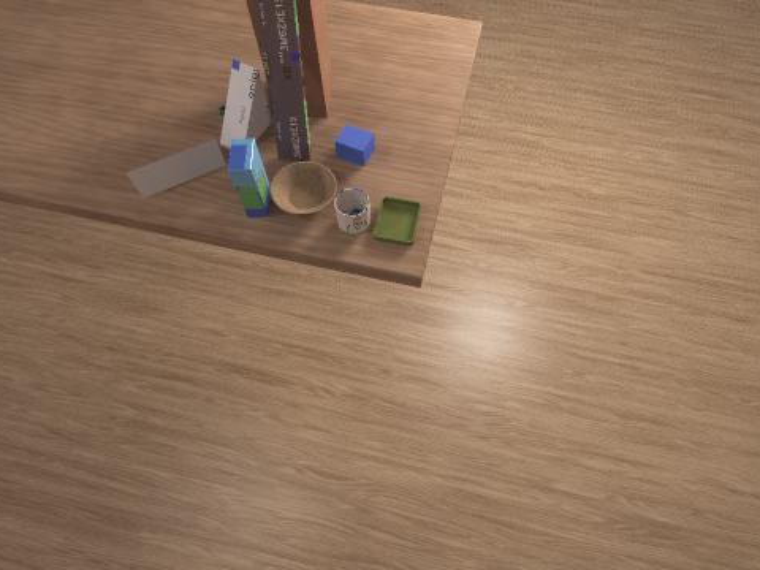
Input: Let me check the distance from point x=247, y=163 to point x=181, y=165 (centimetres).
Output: 14.2 cm.
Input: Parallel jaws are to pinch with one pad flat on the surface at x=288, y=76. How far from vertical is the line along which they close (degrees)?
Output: 69°.
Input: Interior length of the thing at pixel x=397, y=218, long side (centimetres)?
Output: 6.2 cm.
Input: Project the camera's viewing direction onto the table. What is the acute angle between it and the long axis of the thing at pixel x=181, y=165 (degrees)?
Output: 64°.
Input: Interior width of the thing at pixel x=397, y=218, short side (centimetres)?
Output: 4.9 cm.
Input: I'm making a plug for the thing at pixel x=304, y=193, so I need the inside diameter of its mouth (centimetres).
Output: 8.5 cm.
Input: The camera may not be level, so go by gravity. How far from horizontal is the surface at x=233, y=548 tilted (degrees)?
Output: 0°.
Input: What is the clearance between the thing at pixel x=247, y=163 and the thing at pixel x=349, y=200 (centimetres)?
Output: 9.3 cm.
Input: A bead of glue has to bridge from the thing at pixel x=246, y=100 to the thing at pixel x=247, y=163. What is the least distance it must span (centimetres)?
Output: 6.5 cm.
